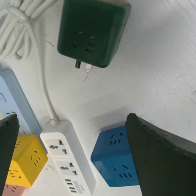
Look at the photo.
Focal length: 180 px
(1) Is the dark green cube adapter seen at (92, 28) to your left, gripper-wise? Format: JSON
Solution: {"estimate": false}
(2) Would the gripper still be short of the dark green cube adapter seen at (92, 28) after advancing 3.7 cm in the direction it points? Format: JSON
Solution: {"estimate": true}
